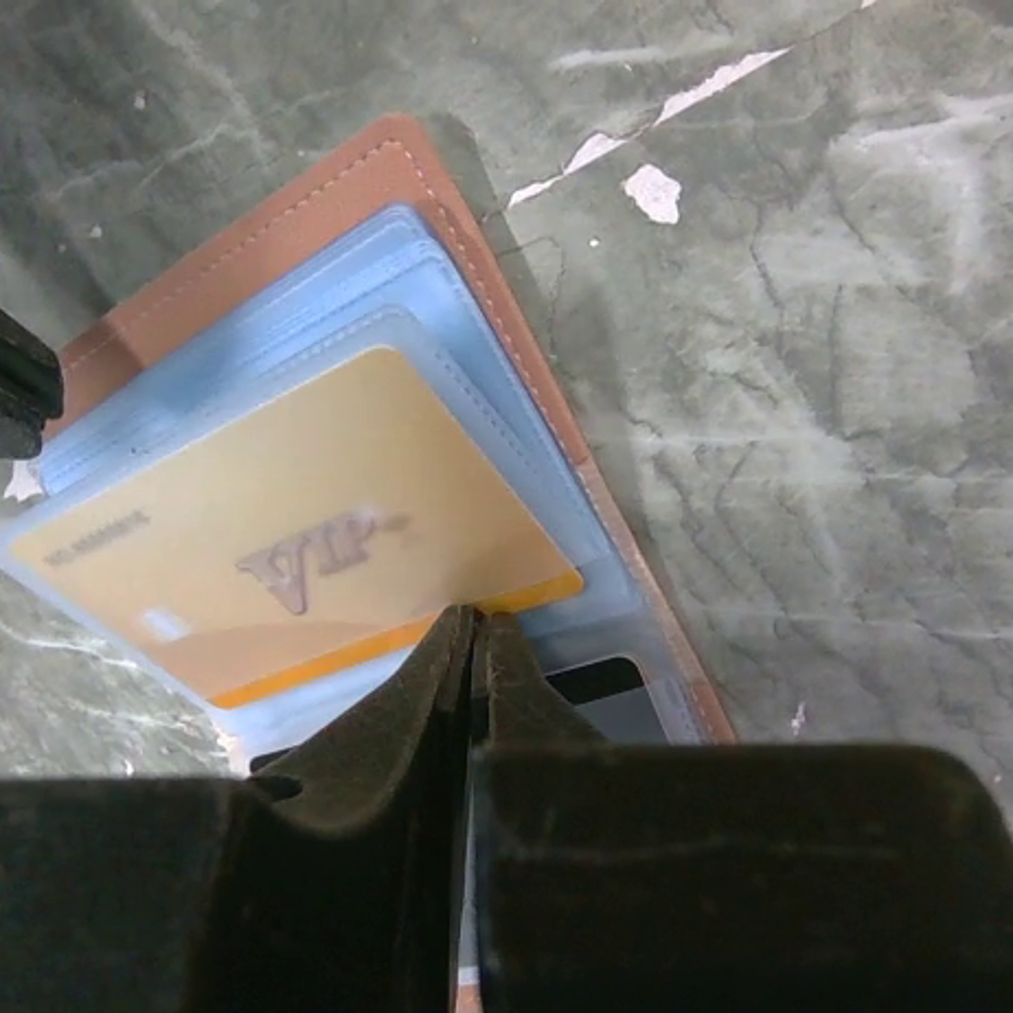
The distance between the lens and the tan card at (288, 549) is 5.8 inches.
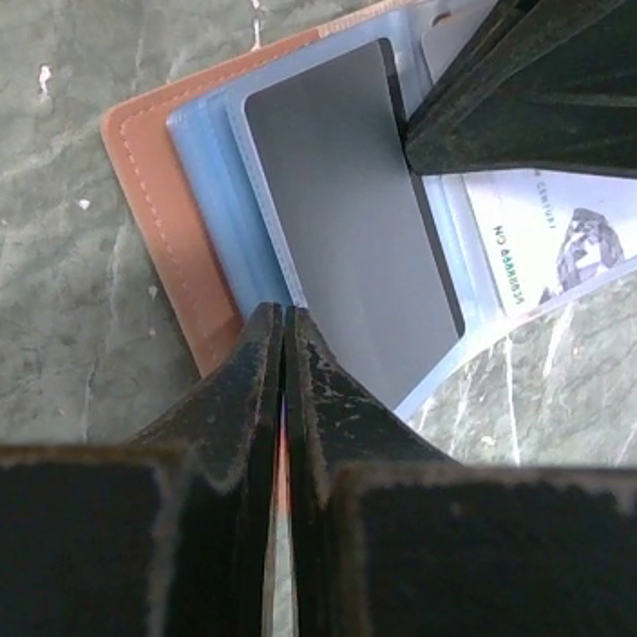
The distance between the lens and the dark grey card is 6.6 inches.
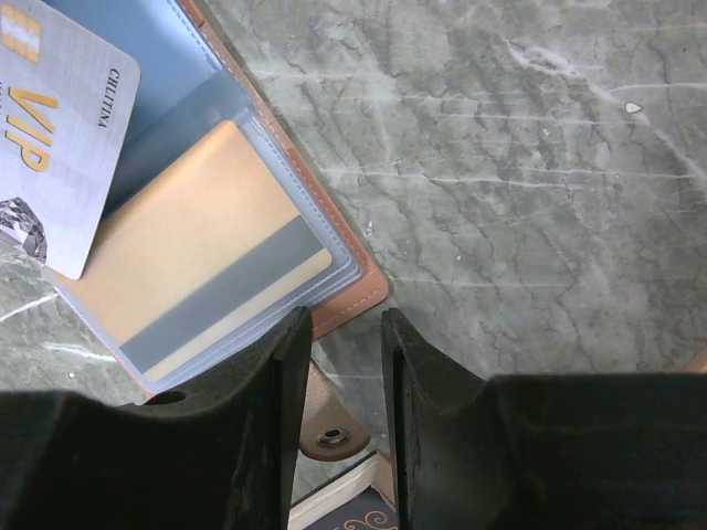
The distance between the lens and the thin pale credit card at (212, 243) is 5.5 inches.
